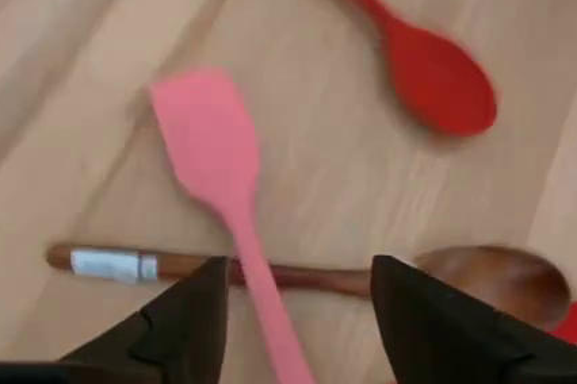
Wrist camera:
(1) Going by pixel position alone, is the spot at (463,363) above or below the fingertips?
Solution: below
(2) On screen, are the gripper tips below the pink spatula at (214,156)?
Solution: yes
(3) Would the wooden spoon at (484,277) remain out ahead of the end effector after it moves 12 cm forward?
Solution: no
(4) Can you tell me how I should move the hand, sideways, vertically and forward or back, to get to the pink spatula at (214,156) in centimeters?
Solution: left by 2.9 cm; up by 0.5 cm; forward by 9.4 cm
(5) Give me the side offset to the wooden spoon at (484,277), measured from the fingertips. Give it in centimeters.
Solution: right by 8.9 cm
